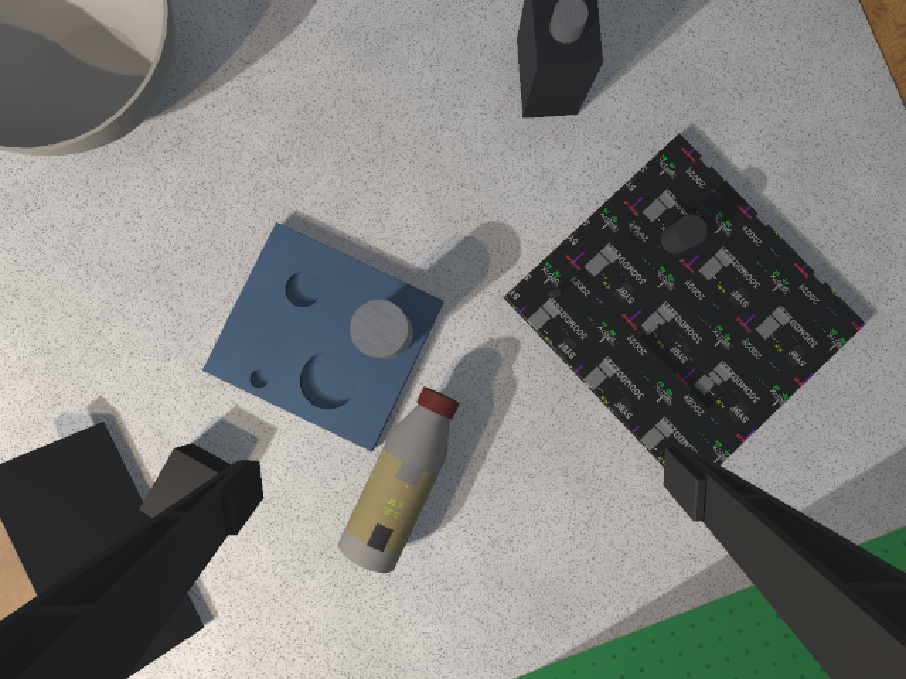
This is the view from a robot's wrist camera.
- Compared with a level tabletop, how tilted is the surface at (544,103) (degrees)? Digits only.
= 90
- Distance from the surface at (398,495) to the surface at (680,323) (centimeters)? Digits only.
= 25.2
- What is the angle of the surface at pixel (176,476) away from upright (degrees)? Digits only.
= 90
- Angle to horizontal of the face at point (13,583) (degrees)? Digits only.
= 0
